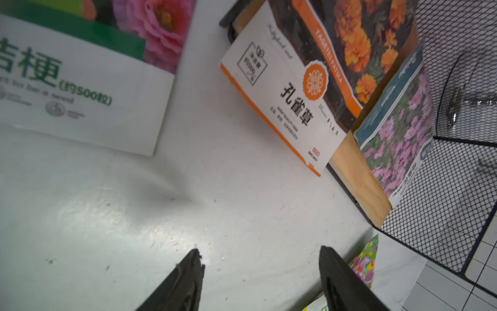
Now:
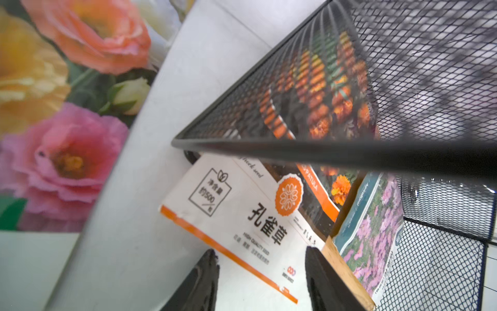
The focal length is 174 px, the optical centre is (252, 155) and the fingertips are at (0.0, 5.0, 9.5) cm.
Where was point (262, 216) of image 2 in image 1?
[292, 95]
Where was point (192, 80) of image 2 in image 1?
out of view
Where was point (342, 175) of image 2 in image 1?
[368, 73]
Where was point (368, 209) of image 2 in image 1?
[393, 111]
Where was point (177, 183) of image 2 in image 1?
[229, 48]
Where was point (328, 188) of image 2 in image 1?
[353, 84]
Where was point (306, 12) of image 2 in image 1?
out of view
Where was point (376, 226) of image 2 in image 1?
[400, 132]
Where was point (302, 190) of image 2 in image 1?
[328, 79]
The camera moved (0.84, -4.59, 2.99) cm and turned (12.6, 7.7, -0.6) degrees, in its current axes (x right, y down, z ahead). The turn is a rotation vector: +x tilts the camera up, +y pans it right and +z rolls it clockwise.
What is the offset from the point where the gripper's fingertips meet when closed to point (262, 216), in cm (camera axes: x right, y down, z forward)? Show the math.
In image 1: (292, 95)
Lens distortion: small, but non-square pixels can throw off triangulation
Estimated depth ≈ 11.1 cm
Right of the camera ≈ 0.6 cm
Down from the camera ≈ 3.6 cm
From the fingertips = (right, down, depth) − fingertips = (0.6, 3.6, 11.1) − (0.0, 5.0, 9.5) = (0.6, -1.4, 1.6) cm
Is that point where the fingertips would close? no
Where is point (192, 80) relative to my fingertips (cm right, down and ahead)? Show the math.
In image 1: out of view, so can't triangulate
Estimated depth ≈ 8.0 cm
Right of the camera ≈ -2.8 cm
Down from the camera ≈ -3.2 cm
From the fingertips = (right, down, depth) − fingertips = (-2.8, -3.2, 8.0) − (0.0, 5.0, 9.5) = (-2.8, -8.2, -1.5) cm
Is that point where the fingertips would close? no
